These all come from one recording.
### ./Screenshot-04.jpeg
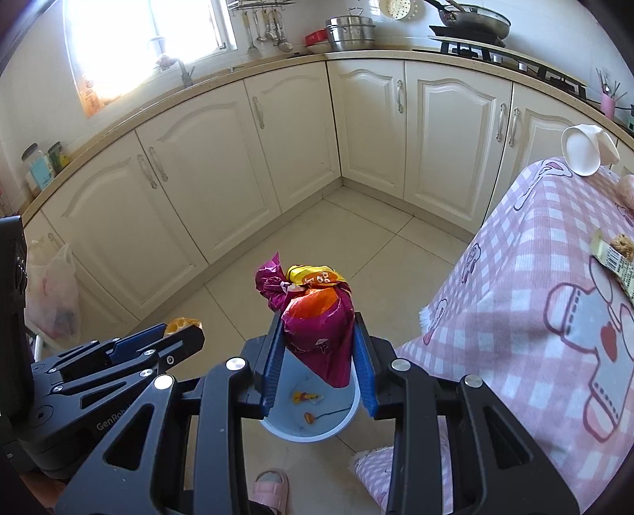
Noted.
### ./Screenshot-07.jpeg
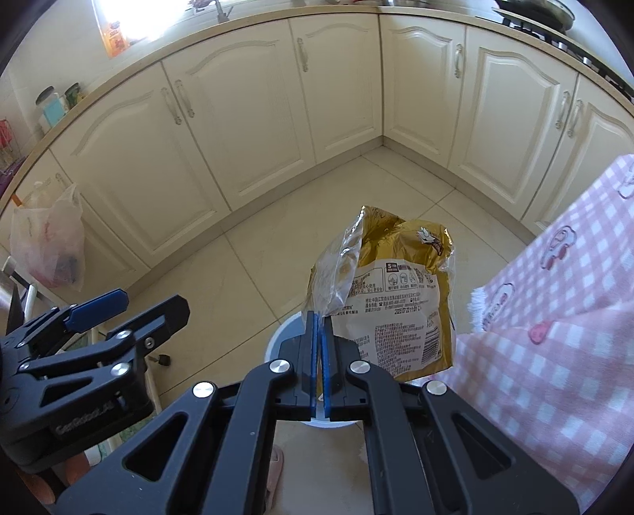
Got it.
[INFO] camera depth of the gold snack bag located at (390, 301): 5.0 inches
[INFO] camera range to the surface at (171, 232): 33.2 inches
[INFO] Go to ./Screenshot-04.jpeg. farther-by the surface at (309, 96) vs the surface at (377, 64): 8.0 inches
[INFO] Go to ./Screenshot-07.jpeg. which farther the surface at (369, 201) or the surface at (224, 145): the surface at (369, 201)
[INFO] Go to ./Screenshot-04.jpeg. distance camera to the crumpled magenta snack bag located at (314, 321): 4.1 inches
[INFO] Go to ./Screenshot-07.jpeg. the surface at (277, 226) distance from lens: 39.5 inches
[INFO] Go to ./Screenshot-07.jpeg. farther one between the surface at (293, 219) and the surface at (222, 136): the surface at (293, 219)
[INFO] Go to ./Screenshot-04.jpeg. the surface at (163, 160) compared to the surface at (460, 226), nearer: the surface at (163, 160)
